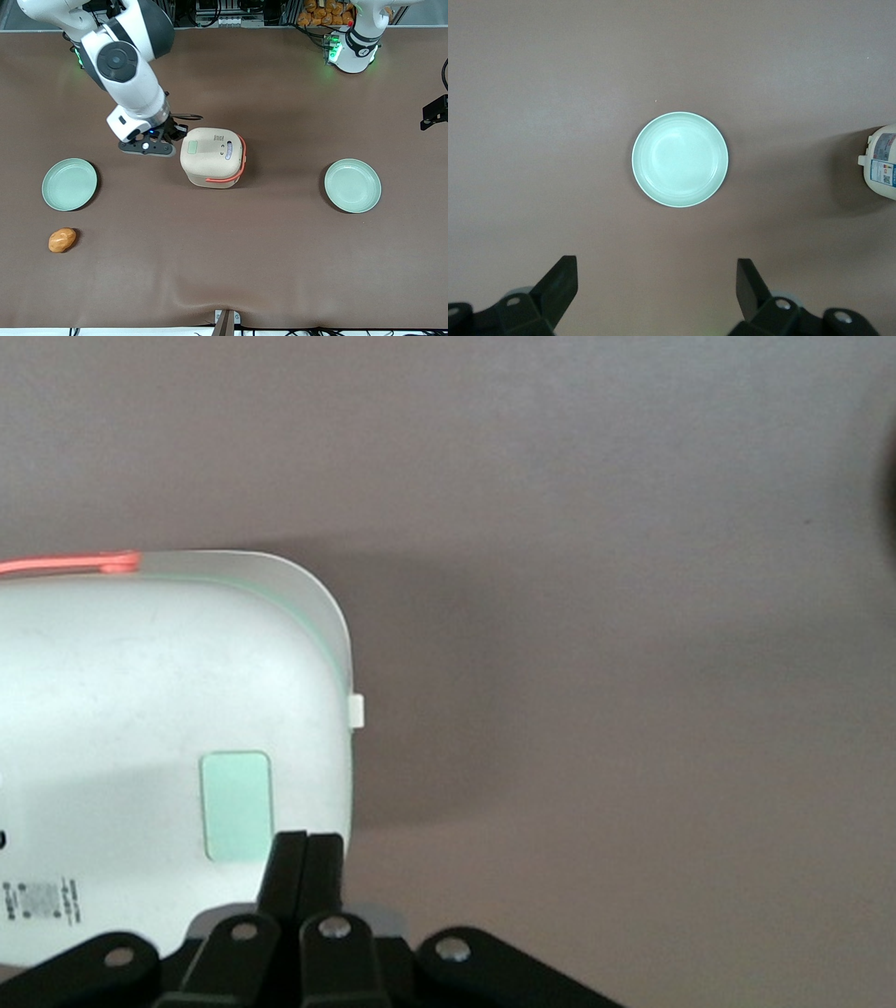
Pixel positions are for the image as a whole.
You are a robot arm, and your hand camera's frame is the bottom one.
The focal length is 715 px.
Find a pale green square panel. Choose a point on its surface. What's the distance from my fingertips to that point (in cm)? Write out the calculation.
Where the fingertips would meet: at (314, 853), depth ~ 15.5 cm
Pale green square panel: at (239, 806), depth ~ 27.6 cm
Ahead = object depth - fingertip depth = 27.6 - 15.5 = 12.1 cm
Right of the fingertips ~ -3.7 cm
Down from the fingertips ~ 2.3 cm
Total distance = sqrt(ahead**2 + right**2 + down**2) = sqrt(12.1**2 + (-3.7)**2 + 2.3**2) = 12.9 cm
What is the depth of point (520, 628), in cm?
43.3
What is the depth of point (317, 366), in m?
0.41
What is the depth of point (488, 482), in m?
0.42
